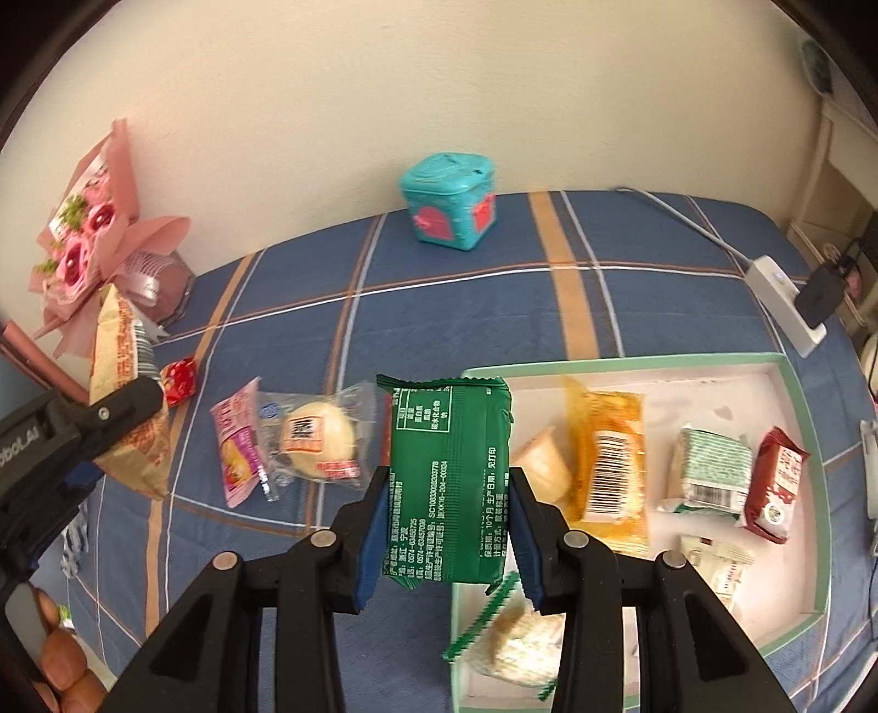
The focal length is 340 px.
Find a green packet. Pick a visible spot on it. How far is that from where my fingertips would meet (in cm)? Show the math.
Where the fingertips would meet: pixel (447, 479), depth ≈ 12.9 cm
Green packet: pixel (448, 483), depth ≈ 10.6 cm
Forward = object depth − fingertip depth = 10.6 − 12.9 = -2.3 cm
Right of the fingertips ≈ 0.0 cm
Down from the fingertips ≈ -0.5 cm
Distance = √(forward² + right² + down²) = √((-2.3)² + 0.0² + (-0.5)²) = 2.4 cm
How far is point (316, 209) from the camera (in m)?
0.396
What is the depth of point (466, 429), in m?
0.112
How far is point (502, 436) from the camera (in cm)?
11.1
